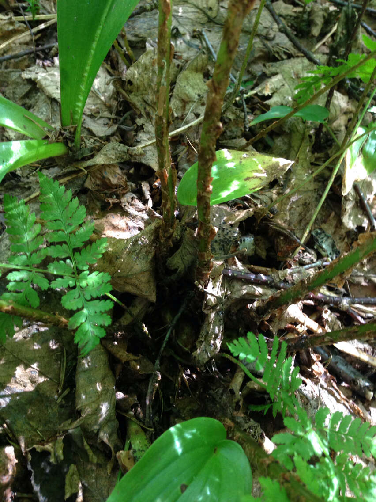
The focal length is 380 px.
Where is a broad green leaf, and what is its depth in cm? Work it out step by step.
Location: (232, 176)
Edges: (177, 192), (291, 161)
Apparent size = sqrt((291 - 177)^2 + (192 - 161)^2) = 118 px
Actual size: about 7.0 cm
Depth = focal length * actual size / apparent size = 380 * 7.0 / 118 = 22.5 cm
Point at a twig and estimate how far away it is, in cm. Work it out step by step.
Location: (158, 364)
Edges: (144, 424), (190, 291)
Apparent size = sqrt((190 - 144)^2 + (424 - 291)^2) = 141 px
Actual size: about 8.4 cm
Depth = focal length * actual size / apparent size = 380 * 8.4 / 141 = 22.6 cm
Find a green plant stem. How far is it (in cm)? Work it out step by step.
Location: (243, 369)
Edges: (221, 351), (266, 388)
Apparent size = sqrt((266 - 221)^2 + (388 - 351)^2) = 58 px
Actual size: about 3.1 cm
Depth = focal length * actual size / apparent size = 380 * 3.1 / 58 = 20.3 cm
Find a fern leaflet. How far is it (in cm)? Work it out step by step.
Location: (75, 262)
Edges: (54, 181), (96, 344)
Apparent size = sqrt((96 - 54)^2 + (344 - 181)^2) = 168 px
Actual size: about 8.9 cm
Depth = focal length * actual size / apparent size = 380 * 8.9 / 168 = 20.1 cm
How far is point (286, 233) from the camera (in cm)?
29.3
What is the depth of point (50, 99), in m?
0.319
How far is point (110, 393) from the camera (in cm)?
22.6
